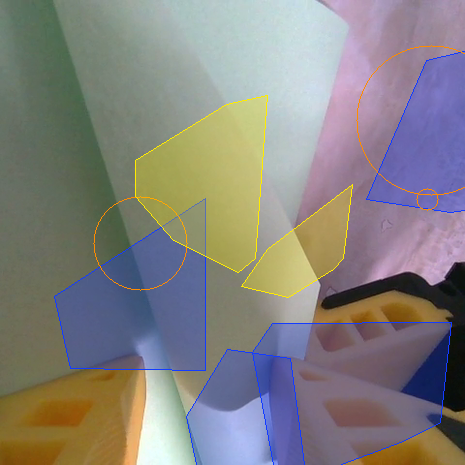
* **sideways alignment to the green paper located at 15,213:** 30 millimetres to the left
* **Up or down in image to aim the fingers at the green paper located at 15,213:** up
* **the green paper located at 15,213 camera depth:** 60 millimetres
